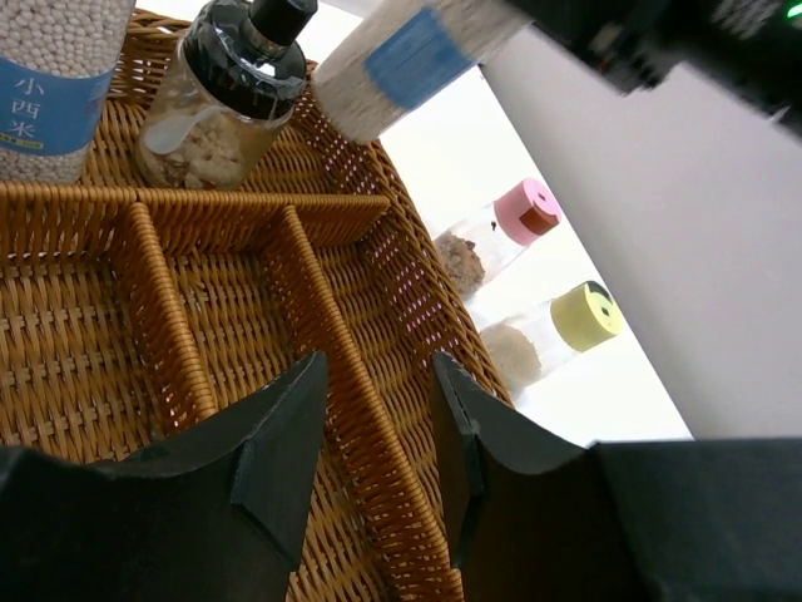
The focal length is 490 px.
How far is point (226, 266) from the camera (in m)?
0.302
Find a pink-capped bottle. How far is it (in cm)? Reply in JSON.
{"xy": [485, 241], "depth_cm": 40.9}
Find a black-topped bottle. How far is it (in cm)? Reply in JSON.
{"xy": [234, 78], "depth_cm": 23.0}
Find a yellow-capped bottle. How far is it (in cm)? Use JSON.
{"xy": [539, 339], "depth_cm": 38.8}
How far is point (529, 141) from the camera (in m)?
0.783
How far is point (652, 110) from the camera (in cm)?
65.3
